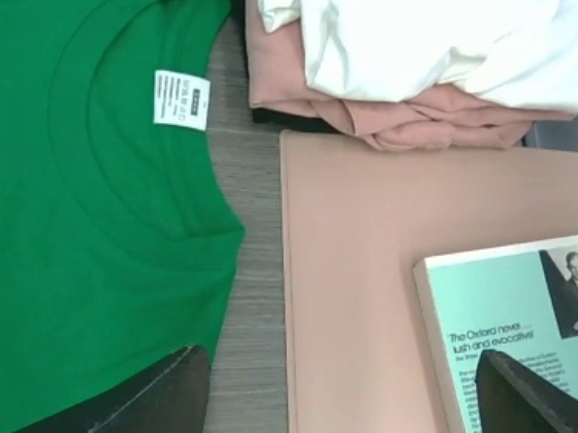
Are both of these false from the camera's view: 'the book at (541, 301) is right of the gripper' and 'the gripper is left of the book at (541, 301)'? Answer in JSON. Answer: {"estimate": "no"}
Would the book at (541, 301) have to move leftward in the picture to reach its centre? Answer in JSON. Answer: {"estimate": "yes"}
